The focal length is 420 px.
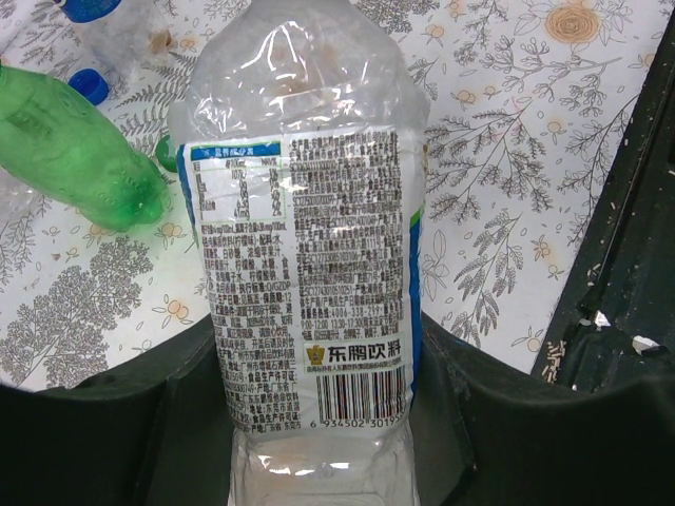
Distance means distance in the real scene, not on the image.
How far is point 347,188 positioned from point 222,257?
31mm

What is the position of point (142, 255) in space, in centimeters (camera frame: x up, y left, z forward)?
(0.1, 14.0, 30.9)

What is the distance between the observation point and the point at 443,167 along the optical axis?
0.987ft

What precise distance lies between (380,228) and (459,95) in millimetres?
273

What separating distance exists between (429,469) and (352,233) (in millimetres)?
59

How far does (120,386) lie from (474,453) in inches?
2.41

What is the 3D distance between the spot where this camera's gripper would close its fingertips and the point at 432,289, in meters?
0.145

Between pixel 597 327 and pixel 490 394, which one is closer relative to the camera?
pixel 490 394

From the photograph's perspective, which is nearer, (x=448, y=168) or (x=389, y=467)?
(x=389, y=467)

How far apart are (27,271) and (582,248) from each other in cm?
40.6

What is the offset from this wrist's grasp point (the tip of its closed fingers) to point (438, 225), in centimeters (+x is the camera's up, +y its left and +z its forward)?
(4.0, -7.7, 13.9)

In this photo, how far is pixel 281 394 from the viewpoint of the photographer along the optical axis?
3.68 inches

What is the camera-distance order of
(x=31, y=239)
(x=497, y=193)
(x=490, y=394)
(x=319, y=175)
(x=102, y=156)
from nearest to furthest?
(x=490, y=394)
(x=319, y=175)
(x=102, y=156)
(x=497, y=193)
(x=31, y=239)

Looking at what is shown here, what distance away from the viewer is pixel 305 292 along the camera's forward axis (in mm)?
90

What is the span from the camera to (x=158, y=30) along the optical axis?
35.3 centimetres

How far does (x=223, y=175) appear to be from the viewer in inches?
3.47

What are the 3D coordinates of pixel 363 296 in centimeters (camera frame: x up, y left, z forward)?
(-0.9, -0.7, 9.0)

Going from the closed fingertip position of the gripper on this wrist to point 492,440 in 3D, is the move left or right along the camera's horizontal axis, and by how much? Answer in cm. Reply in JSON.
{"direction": "right", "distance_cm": 2.5}

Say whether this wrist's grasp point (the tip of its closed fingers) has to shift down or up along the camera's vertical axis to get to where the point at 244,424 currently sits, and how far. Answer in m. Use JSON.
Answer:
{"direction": "down", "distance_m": 0.021}

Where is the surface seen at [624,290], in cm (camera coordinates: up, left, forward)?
(-2.2, -19.2, 26.5)

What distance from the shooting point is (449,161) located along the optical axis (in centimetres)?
30.2

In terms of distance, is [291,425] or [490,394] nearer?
[490,394]

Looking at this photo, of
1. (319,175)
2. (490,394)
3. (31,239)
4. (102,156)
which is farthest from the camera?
(31,239)

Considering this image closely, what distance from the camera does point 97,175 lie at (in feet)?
0.799

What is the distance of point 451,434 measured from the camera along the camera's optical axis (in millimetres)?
80

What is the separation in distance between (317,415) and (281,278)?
3.3 cm

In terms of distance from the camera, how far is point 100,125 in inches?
9.39
